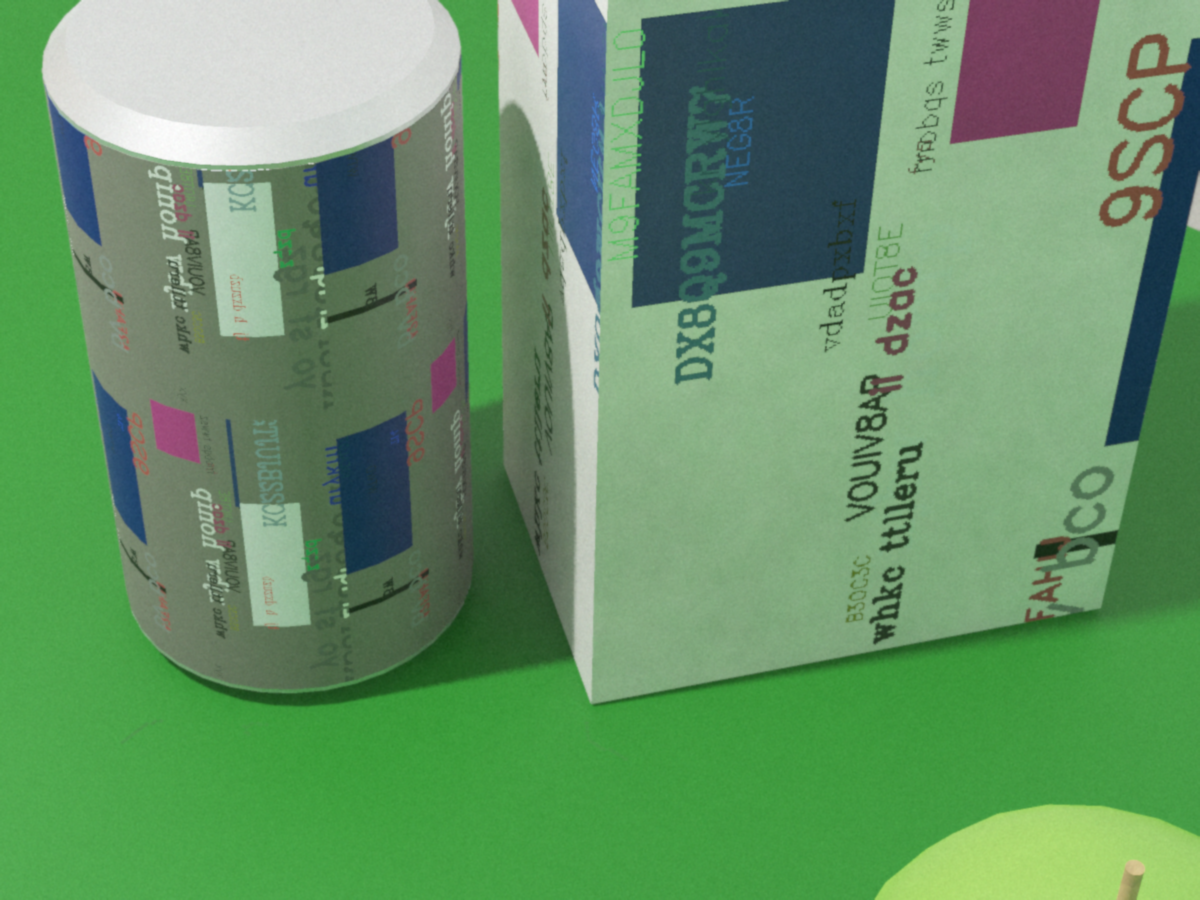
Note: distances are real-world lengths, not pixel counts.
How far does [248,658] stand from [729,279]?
0.378ft

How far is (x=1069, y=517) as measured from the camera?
42.0cm

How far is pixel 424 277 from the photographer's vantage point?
37.1cm

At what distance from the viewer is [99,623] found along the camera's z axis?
432 mm

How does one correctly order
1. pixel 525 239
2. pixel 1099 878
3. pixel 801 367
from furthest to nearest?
pixel 525 239
pixel 801 367
pixel 1099 878

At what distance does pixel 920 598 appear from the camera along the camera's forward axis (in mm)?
423

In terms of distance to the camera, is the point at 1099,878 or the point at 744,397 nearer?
the point at 1099,878

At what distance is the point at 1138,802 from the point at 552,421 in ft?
0.41

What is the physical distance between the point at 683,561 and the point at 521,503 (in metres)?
0.06

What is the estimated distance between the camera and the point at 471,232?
0.53 metres

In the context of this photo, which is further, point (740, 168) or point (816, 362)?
point (816, 362)

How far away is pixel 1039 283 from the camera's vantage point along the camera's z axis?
38.0cm

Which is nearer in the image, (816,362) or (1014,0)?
(1014,0)

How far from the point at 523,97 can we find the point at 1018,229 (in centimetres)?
8.7

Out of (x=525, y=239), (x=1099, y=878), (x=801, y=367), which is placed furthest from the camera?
(x=525, y=239)

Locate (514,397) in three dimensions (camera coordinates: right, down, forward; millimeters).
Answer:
(-17, -10, 444)

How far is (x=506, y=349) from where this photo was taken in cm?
44.4

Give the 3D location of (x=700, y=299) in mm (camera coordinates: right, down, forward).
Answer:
(16, -24, 363)

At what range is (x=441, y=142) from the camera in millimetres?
361

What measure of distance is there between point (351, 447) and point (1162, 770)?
0.512ft

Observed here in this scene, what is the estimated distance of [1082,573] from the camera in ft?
1.42

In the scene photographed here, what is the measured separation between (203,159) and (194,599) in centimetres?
9.5

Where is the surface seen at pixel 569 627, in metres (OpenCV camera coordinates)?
(-0.006, 0.033, 0.426)
